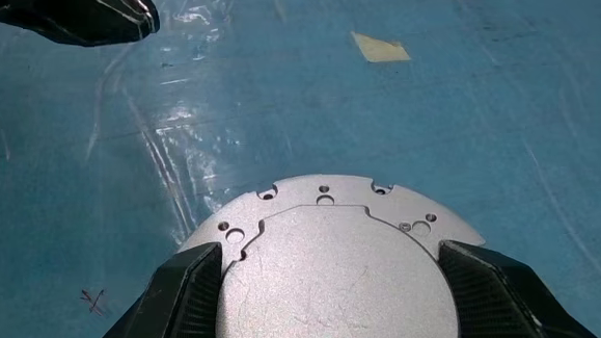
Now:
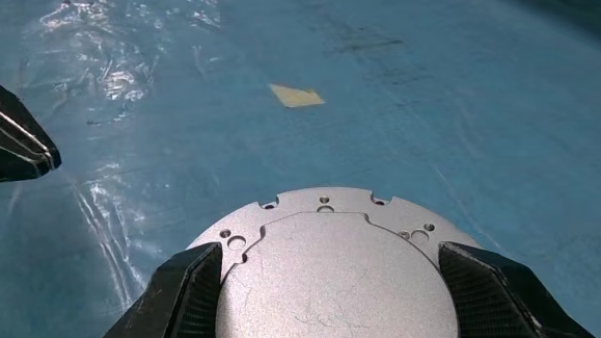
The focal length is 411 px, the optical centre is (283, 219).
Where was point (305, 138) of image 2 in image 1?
[385, 100]
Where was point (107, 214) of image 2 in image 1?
[178, 168]
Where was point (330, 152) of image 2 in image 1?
[411, 119]
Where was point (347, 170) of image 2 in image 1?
[427, 141]
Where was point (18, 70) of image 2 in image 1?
hidden
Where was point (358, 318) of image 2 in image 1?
moved
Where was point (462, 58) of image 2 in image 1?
[583, 10]
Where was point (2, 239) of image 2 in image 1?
[81, 184]
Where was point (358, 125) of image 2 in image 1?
[446, 88]
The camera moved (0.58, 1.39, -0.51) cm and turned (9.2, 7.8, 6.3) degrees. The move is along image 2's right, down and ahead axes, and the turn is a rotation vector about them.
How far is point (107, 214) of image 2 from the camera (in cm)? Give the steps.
Same point in image 1: (178, 168)
Lens distortion: small
Without the rotation = (178, 168) rotated by (-9.2, -7.8, -6.3) degrees = (115, 249)
Parallax in y = 249 − 214 = 35 px
Pixels from centre = 249 − 219 = 30 px
Depth = (focal length × move down − pixels from centre × move ahead) ÷ parallax = (411 × 1.39 − 30 × (-0.51)) ÷ 35 = (571.29 − (-15.3)) ÷ 35 = 586.59 ÷ 35 = 16.8 cm
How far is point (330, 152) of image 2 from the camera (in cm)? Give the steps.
Same point in image 1: (411, 119)
Lens distortion: small
Without the rotation = (411, 119) rotated by (-9.2, -7.8, -6.3) degrees = (342, 179)
Parallax in y = 179 − 152 = 27 px
Pixels from centre = 179 − 219 = -40 px
Depth = (focal length × move down − pixels from centre × move ahead) ÷ parallax = (411 × 1.39 − (-40) × (-0.51)) ÷ 27 = (571.29 − 20.4) ÷ 27 = 550.89 ÷ 27 = 20.4 cm
